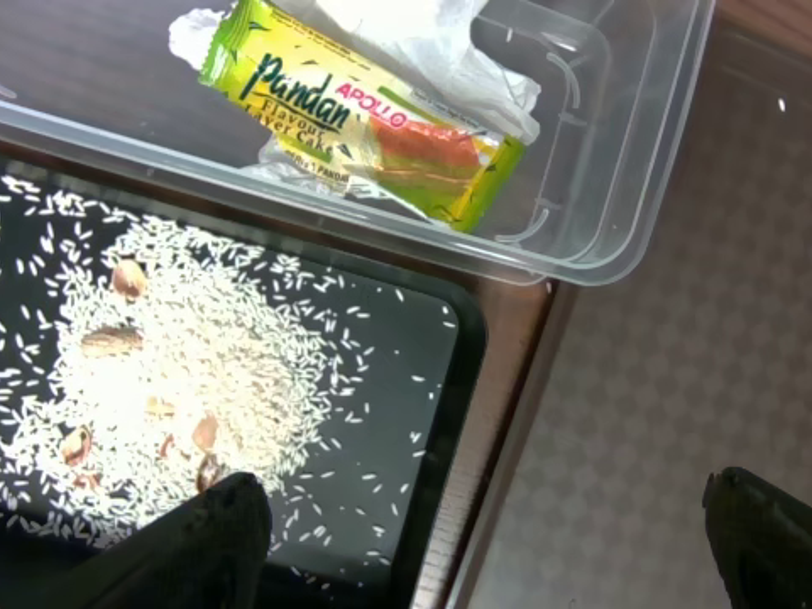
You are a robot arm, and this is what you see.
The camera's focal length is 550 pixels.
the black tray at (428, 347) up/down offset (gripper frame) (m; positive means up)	-0.07
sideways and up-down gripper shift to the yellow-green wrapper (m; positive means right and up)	-0.06, 0.04
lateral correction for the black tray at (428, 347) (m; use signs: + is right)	-0.03
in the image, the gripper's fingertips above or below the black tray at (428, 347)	below
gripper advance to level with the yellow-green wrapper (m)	0.19
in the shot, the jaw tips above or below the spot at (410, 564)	above
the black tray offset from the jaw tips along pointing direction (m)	0.18
